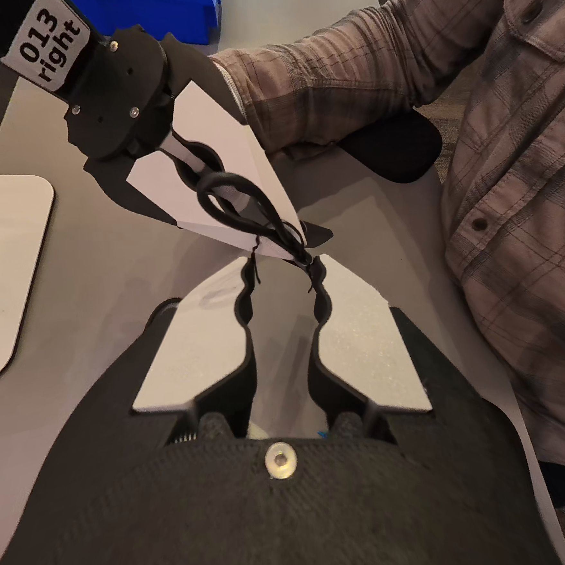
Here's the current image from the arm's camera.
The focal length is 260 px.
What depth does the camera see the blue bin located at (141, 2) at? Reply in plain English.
The blue bin located at (141, 2) appears at a camera distance of 35.1cm.

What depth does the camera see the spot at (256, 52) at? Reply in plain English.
The spot at (256, 52) appears at a camera distance of 24.0cm.

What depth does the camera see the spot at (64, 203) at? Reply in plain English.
The spot at (64, 203) appears at a camera distance of 29.6cm.

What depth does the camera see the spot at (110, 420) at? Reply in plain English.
The spot at (110, 420) appears at a camera distance of 5.9cm.

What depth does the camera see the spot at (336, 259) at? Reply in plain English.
The spot at (336, 259) appears at a camera distance of 30.9cm.

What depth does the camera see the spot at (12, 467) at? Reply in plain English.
The spot at (12, 467) appears at a camera distance of 21.5cm.

